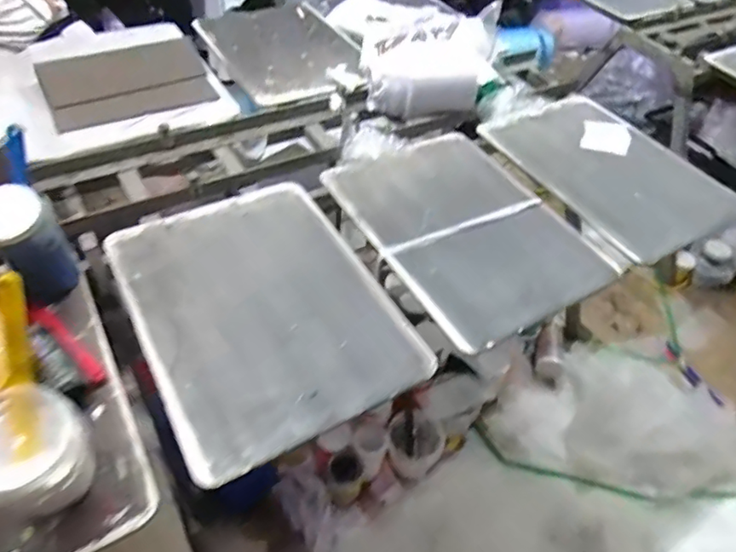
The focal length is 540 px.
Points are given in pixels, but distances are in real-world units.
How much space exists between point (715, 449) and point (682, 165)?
3.103 feet

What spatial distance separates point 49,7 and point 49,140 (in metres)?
0.688

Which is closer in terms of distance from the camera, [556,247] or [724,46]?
[556,247]

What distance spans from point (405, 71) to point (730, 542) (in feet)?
5.278

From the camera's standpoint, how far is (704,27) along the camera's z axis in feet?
6.703

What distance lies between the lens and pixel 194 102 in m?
1.442

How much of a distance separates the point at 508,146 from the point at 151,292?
0.926m

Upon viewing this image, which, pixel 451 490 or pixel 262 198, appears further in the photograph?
pixel 451 490

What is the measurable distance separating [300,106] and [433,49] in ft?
1.409

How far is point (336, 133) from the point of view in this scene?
1609 millimetres

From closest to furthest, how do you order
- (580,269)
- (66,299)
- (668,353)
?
1. (66,299)
2. (580,269)
3. (668,353)

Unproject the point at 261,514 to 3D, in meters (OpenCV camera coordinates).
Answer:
(-0.282, 0.637, 1.442)

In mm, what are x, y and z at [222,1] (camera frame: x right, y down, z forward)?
(-657, -1243, 2453)

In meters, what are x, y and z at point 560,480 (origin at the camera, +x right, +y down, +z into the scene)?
(0.591, 0.630, 1.651)

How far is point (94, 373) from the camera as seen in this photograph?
84.5cm

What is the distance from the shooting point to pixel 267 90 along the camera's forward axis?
5.004 feet

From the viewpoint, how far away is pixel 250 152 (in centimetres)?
144.0

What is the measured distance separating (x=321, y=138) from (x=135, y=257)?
723mm

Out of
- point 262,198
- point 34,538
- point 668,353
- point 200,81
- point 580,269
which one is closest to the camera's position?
point 34,538

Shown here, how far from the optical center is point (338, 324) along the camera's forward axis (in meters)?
0.940

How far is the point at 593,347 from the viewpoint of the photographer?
1936 mm

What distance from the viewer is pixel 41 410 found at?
2.249 feet

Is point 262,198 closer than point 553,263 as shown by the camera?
No
